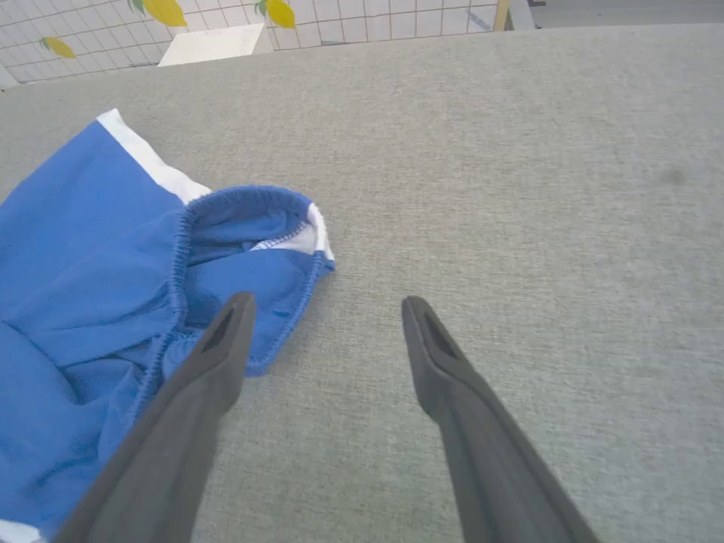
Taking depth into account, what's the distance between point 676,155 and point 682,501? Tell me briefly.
Just about 17 centimetres.
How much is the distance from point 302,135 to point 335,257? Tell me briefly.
10 centimetres or so.
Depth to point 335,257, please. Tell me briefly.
20 centimetres.
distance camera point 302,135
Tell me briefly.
Roughly 25 centimetres.
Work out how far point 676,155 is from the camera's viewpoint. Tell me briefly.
The depth is 21 centimetres.
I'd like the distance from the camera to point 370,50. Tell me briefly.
Looks like 30 centimetres.
